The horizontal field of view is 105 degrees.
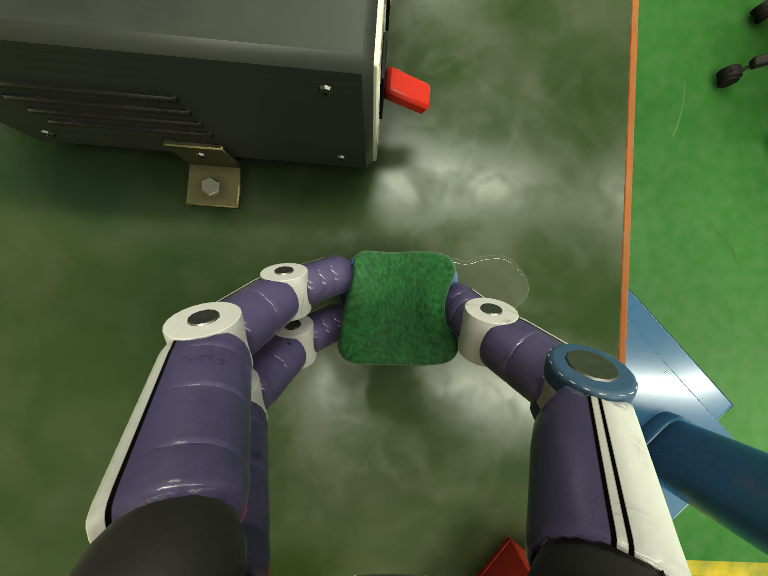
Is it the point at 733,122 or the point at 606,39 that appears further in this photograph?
the point at 733,122

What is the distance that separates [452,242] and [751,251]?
1529mm

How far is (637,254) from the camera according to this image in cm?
102.7

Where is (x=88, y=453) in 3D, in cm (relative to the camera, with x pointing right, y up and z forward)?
(-17.8, -10.0, 17.7)

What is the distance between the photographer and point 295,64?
0.102 metres

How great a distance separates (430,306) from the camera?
0.116 metres

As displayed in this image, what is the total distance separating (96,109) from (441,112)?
0.599 feet

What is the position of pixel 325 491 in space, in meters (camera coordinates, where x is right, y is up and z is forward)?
(-0.036, -0.126, 0.181)

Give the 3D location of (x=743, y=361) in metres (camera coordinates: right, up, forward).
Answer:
(1.262, -0.258, 1.029)

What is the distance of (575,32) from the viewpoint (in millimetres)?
198

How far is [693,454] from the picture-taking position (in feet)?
2.010

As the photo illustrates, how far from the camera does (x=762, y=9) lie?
103.3 centimetres

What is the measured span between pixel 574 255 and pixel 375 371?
0.493 ft

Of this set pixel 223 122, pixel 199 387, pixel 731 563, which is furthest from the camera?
pixel 731 563

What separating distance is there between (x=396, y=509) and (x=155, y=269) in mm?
211

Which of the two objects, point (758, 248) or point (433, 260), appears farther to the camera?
point (758, 248)

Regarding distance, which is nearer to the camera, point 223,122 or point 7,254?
point 223,122

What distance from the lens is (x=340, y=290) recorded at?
0.116 m

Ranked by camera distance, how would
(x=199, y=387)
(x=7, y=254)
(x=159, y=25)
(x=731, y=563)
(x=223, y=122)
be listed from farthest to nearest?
(x=731, y=563) → (x=7, y=254) → (x=223, y=122) → (x=159, y=25) → (x=199, y=387)

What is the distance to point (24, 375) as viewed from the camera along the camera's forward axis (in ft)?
0.579

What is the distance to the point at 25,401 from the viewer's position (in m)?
0.176

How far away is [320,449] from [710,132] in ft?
5.354

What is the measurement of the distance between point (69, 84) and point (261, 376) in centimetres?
14.5
